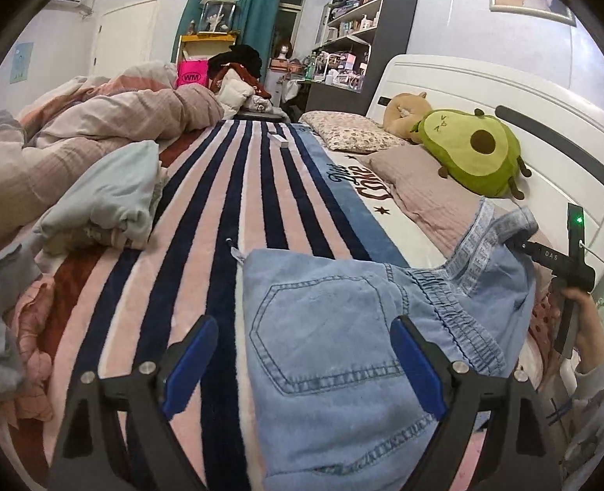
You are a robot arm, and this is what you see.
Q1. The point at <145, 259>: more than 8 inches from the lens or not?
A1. Yes.

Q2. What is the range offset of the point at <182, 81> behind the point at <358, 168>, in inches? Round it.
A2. I'd say 49 inches.

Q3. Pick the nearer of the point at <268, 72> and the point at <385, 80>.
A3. The point at <385, 80> is nearer the lens.

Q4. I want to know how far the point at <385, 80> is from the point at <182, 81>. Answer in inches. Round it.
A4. Roughly 86 inches.

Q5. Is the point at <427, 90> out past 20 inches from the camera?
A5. Yes.

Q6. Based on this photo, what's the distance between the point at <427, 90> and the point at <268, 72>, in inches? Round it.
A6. I get 91 inches.

